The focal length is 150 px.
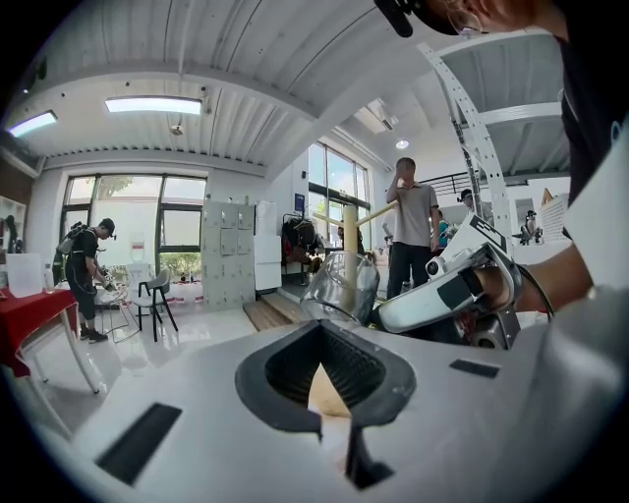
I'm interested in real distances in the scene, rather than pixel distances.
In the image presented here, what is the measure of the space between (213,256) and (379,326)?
2.73 m

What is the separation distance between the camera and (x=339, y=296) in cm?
9.3

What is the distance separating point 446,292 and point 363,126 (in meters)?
6.31

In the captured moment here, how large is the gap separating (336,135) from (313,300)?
19.621ft

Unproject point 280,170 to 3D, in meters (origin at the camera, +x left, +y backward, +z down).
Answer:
(0.771, -2.860, -1.627)

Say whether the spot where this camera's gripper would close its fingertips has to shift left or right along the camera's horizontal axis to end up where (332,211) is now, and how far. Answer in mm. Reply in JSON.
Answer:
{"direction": "right", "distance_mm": 511}

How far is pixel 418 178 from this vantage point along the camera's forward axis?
5.12 m

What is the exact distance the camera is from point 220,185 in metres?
2.60

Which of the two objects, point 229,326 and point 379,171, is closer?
point 229,326

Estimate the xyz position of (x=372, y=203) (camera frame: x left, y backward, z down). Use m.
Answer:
(-2.396, -6.018, -1.892)

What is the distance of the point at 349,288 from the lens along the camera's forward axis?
0.10 metres

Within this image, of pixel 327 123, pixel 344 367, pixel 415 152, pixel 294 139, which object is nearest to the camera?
pixel 344 367

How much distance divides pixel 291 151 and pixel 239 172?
138.0 centimetres

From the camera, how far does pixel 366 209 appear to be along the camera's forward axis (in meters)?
6.10

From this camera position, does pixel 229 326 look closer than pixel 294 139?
Yes

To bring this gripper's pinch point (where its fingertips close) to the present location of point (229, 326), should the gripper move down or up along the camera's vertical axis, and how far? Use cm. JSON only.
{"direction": "down", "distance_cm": 104.3}

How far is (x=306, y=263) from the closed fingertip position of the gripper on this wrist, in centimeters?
294.7

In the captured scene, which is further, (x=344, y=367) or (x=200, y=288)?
(x=200, y=288)

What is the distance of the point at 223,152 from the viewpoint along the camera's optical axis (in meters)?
2.35

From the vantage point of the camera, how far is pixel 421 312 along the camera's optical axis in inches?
3.27

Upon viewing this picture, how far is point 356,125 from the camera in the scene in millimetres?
4263

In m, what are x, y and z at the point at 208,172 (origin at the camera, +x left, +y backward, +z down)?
(2.208, -2.427, -1.537)

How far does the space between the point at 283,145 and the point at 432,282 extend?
3.02 m

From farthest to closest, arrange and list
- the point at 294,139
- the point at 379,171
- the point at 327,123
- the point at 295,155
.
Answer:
the point at 379,171 → the point at 295,155 → the point at 294,139 → the point at 327,123

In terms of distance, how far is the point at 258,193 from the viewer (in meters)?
3.11

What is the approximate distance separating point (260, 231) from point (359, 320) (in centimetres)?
285.4

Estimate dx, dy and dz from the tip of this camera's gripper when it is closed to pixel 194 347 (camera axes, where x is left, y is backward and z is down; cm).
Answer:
(137.5, -106.1, 105.7)
